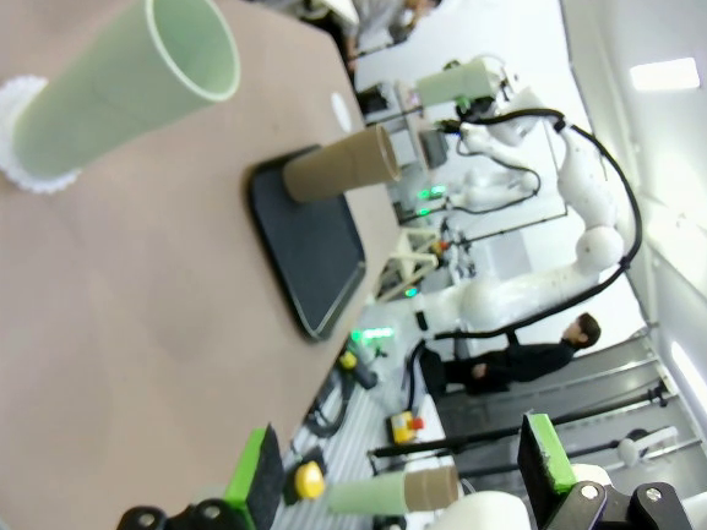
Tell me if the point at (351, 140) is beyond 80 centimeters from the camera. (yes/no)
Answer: no
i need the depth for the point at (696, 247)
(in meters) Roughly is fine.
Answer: 2.56 meters
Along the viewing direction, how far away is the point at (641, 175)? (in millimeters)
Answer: 3099 millimeters
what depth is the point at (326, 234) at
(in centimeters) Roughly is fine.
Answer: 76 centimeters
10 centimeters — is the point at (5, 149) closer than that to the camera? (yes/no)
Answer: no
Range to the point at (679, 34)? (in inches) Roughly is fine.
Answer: 76 inches
